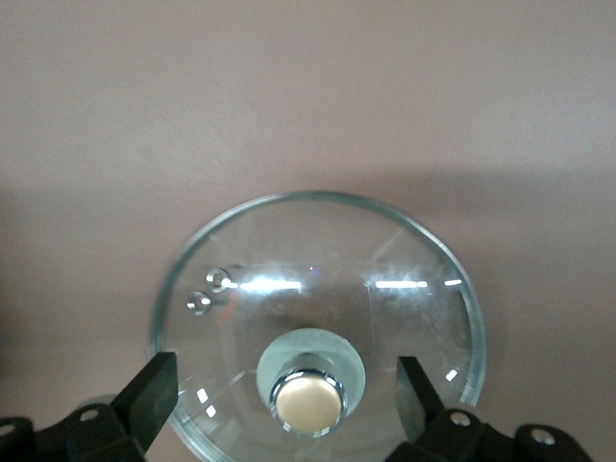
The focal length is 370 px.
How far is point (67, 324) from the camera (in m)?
0.278
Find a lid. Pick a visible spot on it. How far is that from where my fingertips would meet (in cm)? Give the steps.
Where the fingertips would meet: at (287, 376), depth ~ 16.4 cm
Lid: at (292, 305), depth ~ 26.8 cm
Ahead = object depth - fingertip depth = 26.8 - 16.4 = 10.4 cm
Right of the fingertips ~ -0.3 cm
Down from the fingertips ~ -1.2 cm
Distance = sqrt(ahead**2 + right**2 + down**2) = sqrt(10.4**2 + (-0.3)**2 + (-1.2)**2) = 10.5 cm
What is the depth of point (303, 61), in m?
0.240
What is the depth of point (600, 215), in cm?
25.2
